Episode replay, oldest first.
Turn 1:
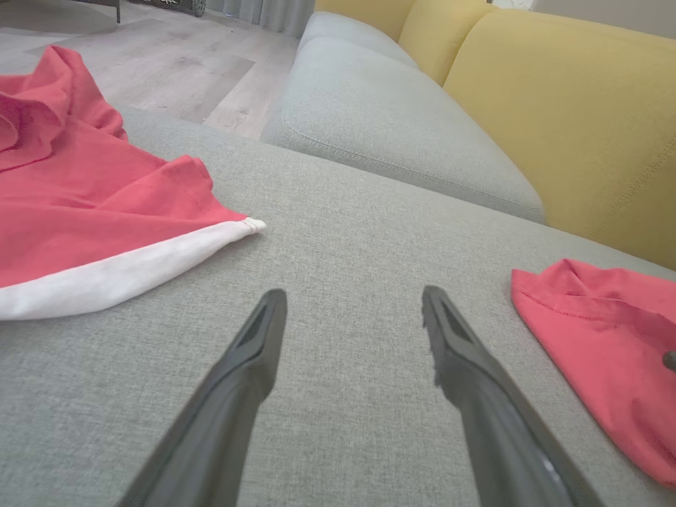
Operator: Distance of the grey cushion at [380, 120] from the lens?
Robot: roughly 645 mm
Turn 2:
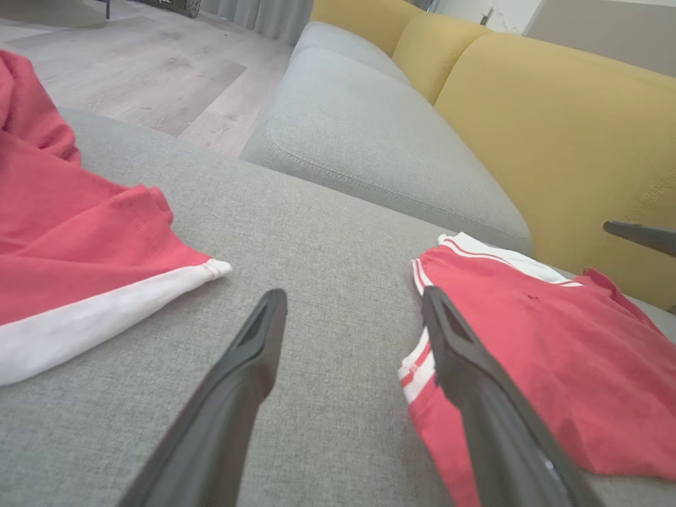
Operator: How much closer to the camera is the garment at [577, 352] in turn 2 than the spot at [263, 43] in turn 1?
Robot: 2408 mm
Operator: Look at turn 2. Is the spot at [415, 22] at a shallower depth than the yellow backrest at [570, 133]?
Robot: no
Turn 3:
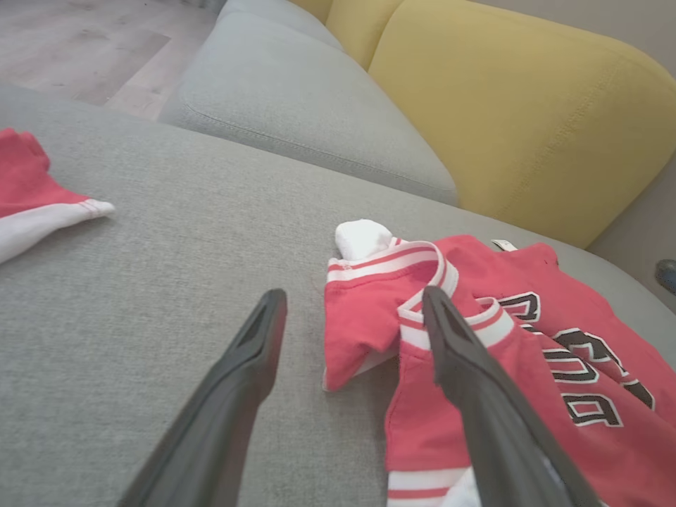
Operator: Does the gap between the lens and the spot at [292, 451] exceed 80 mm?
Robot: yes
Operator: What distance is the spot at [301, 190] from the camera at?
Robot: roughly 342 mm
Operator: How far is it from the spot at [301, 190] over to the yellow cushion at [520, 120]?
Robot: roughly 525 mm
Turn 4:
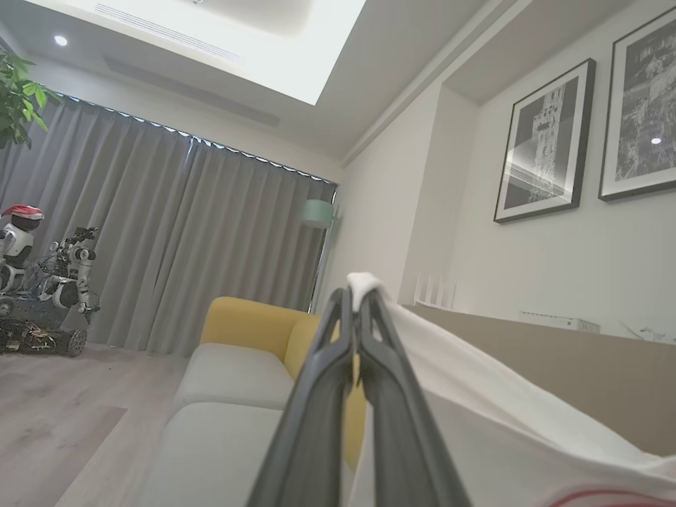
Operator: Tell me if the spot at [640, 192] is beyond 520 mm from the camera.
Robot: yes
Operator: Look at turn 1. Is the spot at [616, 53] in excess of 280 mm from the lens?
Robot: yes
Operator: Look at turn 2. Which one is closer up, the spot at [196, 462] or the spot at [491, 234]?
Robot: the spot at [196, 462]
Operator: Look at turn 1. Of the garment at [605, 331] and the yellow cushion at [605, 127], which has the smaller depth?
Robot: the garment
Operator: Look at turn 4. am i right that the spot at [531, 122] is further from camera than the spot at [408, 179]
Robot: no
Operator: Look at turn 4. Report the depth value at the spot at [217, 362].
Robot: roughly 1861 mm
